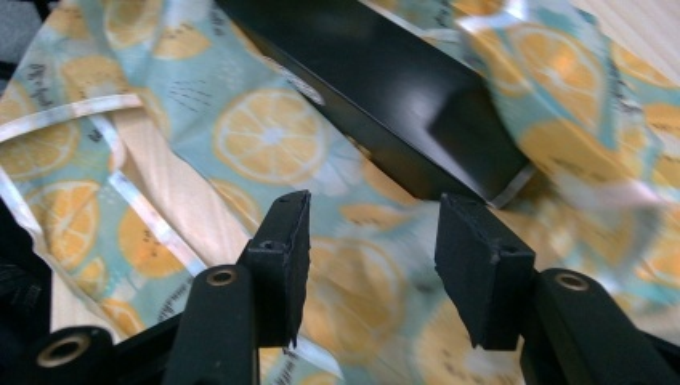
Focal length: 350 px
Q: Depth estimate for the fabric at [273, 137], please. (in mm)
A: about 160 millimeters
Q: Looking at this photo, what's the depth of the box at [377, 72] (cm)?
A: about 15 centimeters
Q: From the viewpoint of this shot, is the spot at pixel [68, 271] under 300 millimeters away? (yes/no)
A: yes
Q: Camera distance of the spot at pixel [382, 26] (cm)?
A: about 16 centimeters
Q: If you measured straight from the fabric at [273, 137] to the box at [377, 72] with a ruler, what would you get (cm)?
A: about 5 centimeters
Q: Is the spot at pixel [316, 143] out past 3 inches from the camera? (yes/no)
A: yes
